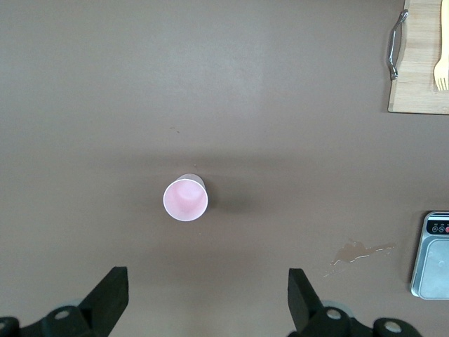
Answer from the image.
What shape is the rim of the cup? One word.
Round
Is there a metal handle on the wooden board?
Yes, the board has a metal handle on its side.
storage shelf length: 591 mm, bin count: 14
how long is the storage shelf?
591 mm
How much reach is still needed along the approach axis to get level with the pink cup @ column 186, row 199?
That'd be 14.9 in.
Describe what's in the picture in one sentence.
A small white cup with a pink inside sits on a grey-brown surface, with a small spill, part of a light blue device, and a wooden board holding a wooden fork at the right, and black gripper jaws at the bottom.
